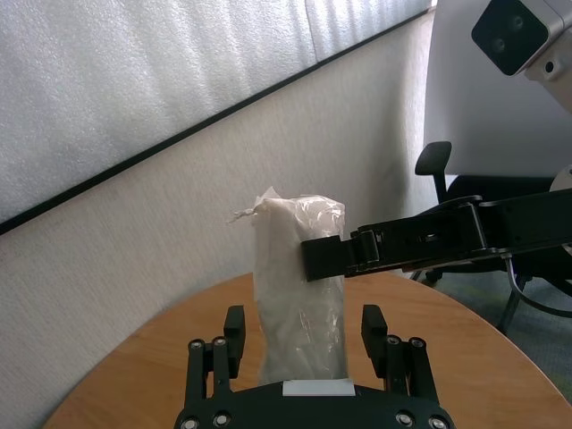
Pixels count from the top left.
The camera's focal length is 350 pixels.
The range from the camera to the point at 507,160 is 106.5cm.
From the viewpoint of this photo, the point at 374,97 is 102.6cm away.
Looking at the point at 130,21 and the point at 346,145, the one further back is the point at 346,145.
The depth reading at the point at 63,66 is 40.8cm.
